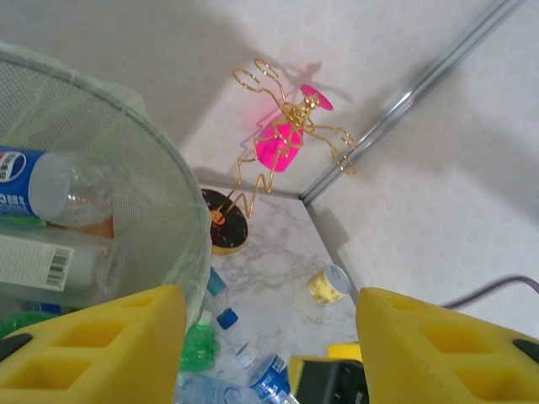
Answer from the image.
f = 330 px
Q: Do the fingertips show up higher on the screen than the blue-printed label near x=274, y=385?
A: Yes.
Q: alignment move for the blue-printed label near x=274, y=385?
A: Right 0.1 inches / down 15.4 inches.
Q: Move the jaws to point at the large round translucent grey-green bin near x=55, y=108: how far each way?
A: Left 7.7 inches / up 0.0 inches.
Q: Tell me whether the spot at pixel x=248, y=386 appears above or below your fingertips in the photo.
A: Below.
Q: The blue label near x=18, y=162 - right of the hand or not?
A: No.
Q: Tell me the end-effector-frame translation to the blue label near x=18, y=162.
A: Left 7.7 inches / down 1.0 inches / forward 6.3 inches.
